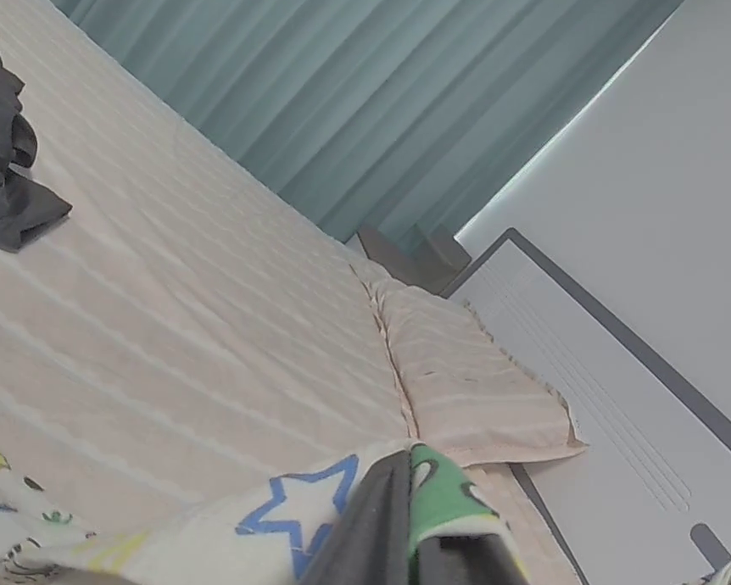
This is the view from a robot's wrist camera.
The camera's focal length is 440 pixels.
Prompt: Camera-to-surface at (136, 54) range?
Response: 136.0 centimetres

Prompt: Camera-to-surface at (480, 216) range?
Response: 184.7 centimetres

Prompt: Camera-to-surface at (138, 174) range?
Response: 78.1 centimetres

Prompt: Camera-to-surface at (397, 325) range?
Response: 111.0 centimetres

Prompt: Camera-to-surface at (493, 476) range?
Response: 92.1 centimetres

Prompt: Camera-to-surface at (194, 381) range?
Response: 52.3 centimetres

